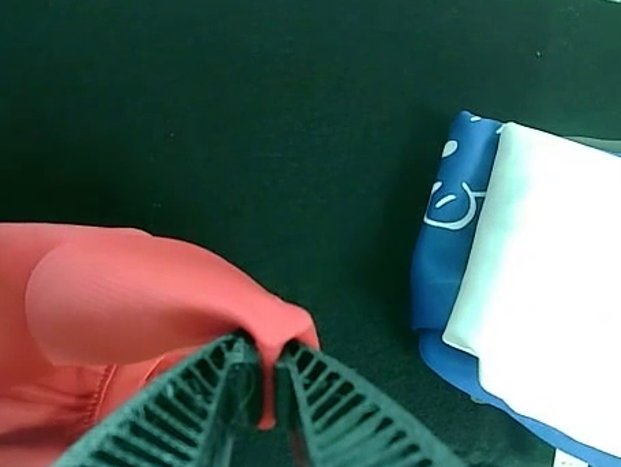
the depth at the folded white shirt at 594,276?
About 24.9 cm.
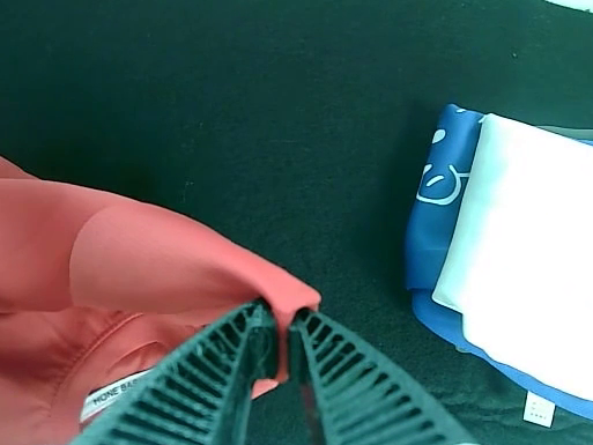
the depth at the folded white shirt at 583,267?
About 23.9 cm.
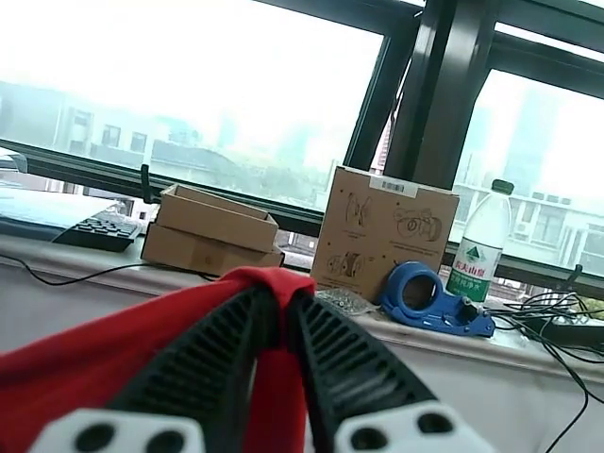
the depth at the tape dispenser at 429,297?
About 67.3 cm.
